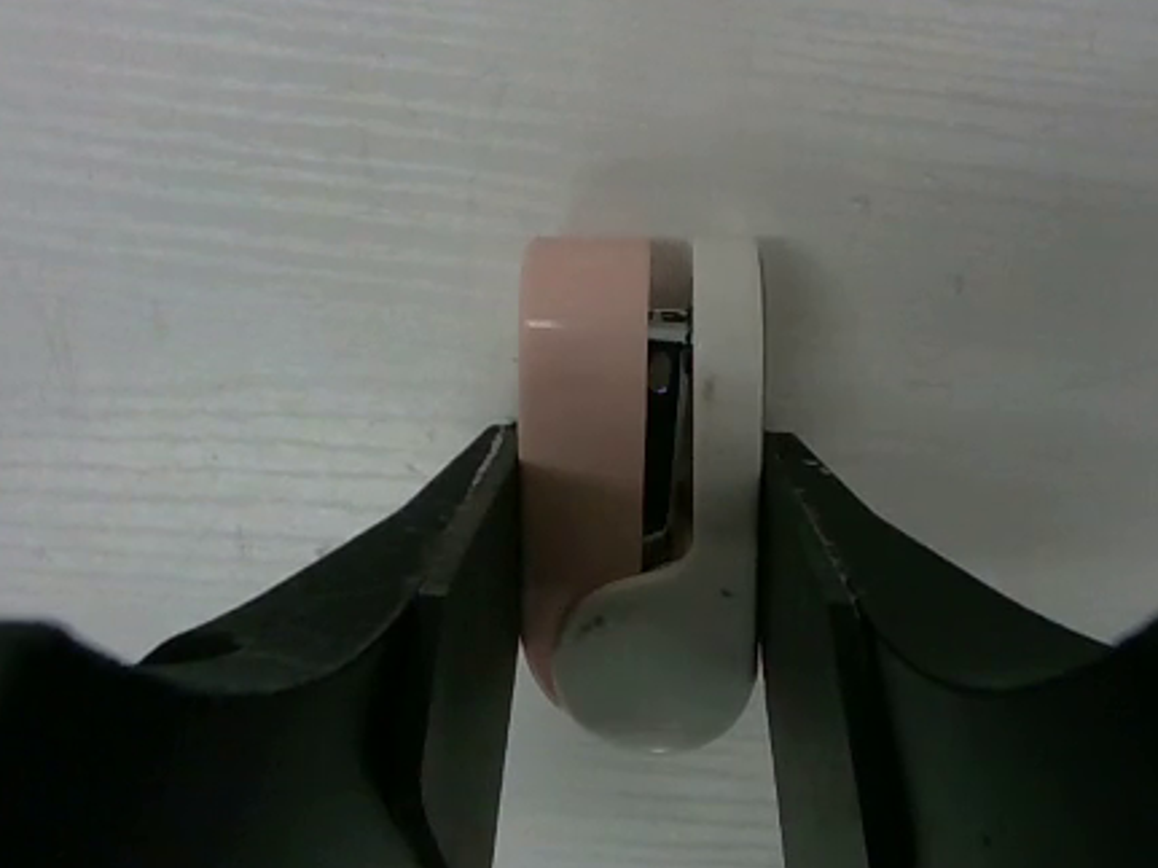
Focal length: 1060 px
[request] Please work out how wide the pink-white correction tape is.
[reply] 28 mm
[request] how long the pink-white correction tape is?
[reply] 64 mm
